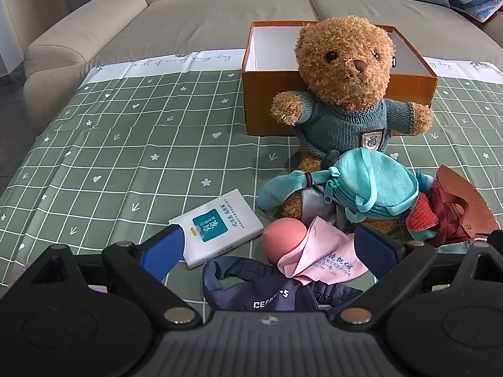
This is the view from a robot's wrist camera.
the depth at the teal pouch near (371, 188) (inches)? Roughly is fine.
12 inches, roughly.
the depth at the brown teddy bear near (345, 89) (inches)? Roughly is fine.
12 inches, roughly.
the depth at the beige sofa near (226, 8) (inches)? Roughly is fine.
38 inches, roughly.
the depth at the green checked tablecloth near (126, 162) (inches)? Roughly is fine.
18 inches, roughly.
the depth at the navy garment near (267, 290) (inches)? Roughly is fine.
11 inches, roughly.
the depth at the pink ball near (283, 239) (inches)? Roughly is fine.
12 inches, roughly.
